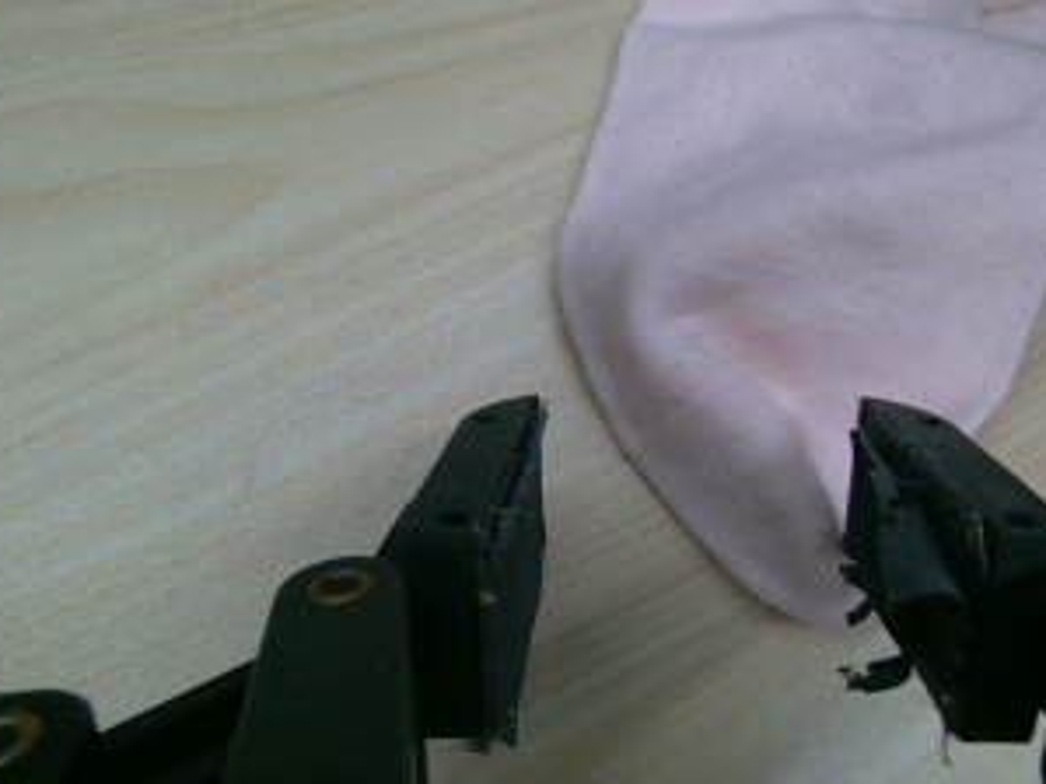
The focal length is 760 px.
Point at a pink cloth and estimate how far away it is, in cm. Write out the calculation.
Location: (827, 204)
Opposite edges: (580, 190), (1026, 333)
Size in the image = sqrt((1026 - 580)^2 + (333 - 190)^2) = 468 px
Actual size: about 8.1 cm
Depth = focal length * actual size / size in the image = 760 * 8.1 / 468 = 13.2 cm
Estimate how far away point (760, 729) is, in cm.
11.0
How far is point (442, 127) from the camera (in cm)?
13.9
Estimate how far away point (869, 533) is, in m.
0.089
